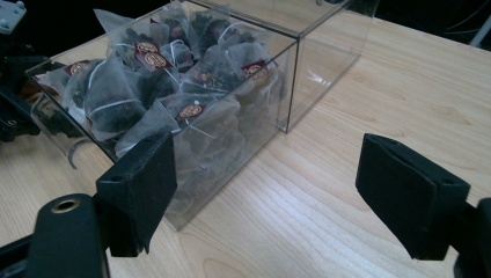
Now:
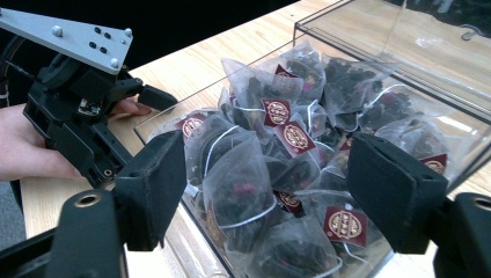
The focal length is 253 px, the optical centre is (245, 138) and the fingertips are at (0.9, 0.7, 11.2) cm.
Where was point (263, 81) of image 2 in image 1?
[138, 31]
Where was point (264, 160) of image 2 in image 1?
[124, 72]
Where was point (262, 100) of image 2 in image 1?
[133, 41]
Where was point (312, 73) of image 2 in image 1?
[178, 23]
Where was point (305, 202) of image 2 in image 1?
[164, 103]
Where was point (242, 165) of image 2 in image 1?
[104, 76]
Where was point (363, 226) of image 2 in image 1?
[202, 109]
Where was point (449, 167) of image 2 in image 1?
[271, 71]
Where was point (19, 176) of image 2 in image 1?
out of view
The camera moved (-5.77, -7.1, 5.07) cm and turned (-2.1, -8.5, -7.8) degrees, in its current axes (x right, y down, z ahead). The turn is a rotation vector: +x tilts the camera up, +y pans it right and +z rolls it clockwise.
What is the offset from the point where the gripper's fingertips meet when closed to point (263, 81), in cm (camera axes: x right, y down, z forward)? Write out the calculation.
In image 1: (138, 31)
Lens distortion: small
With the camera's turn undone = (138, 31) rotated by (2.1, 8.5, 7.8) degrees = (194, 14)
Shift in x = 194 − 263 = -69 px
Pixels from centre = 194 − 245 = -51 px
Depth = (focal length × move right − pixels from centre × move ahead) / shift = (253 × (-5.77) − (-51) × 5.07) / (-69) = (-1459.81 − (-258.57)) / (-69) = -1201.24 / (-69) = 17.4 cm
Right of the camera = (x − centre x) × depth / focal length = (263 − 245) × 17.4 / 253 = 1.2 cm
Down from the camera = (y − centre y) × depth / focal length = (81 − 138) × 17.4 / 253 = -3.9 cm
Offset = (right, down, depth) − fingertips = (1.2, -3.9, 17.4) − (0.9, 0.7, 11.2) = (0.3, -4.6, 6.2) cm
Between the fingers? no
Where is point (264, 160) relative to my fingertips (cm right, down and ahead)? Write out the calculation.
In image 1: (124, 72)
Lens distortion: small
With the camera's turn undone = (124, 72) rotated by (2.1, 8.5, 7.8) degrees = (176, 53)
Shift in y = 53 − 160 = -107 px
Pixels from centre = 53 − 138 = -85 px
Depth = (focal length × move down − pixels from centre × move ahead) / shift = (253 × (-7.1) − (-85) × 5.07) / (-107) = (-1796.3 − (-430.95)) / (-107) = -1365.35 / (-107) = 12.8 cm
Right of the camera = (x − centre x) × depth / focal length = (264 − 245) × 12.8 / 253 = 1.0 cm
Down from the camera = (y − centre y) × depth / focal length = (160 − 138) × 12.8 / 253 = 1.1 cm
Offset = (right, down, depth) − fingertips = (1.0, 1.1, 12.8) − (0.9, 0.7, 11.2) = (0.1, 0.4, 1.6) cm
Between the fingers? maybe
